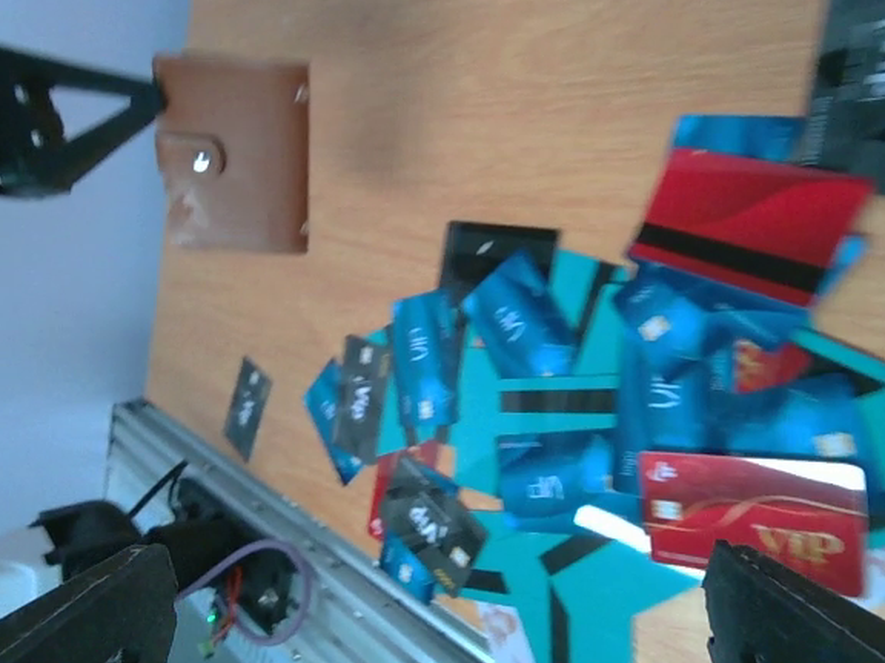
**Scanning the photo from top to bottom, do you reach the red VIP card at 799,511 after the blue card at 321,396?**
yes

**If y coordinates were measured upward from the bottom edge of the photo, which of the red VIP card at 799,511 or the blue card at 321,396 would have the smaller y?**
the red VIP card

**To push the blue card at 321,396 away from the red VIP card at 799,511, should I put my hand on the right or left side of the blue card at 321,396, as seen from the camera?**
right

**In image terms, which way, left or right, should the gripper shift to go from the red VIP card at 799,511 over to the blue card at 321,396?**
left

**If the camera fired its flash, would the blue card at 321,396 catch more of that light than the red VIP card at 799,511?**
no

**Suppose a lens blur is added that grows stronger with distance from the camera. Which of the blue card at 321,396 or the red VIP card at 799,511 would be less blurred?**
the red VIP card

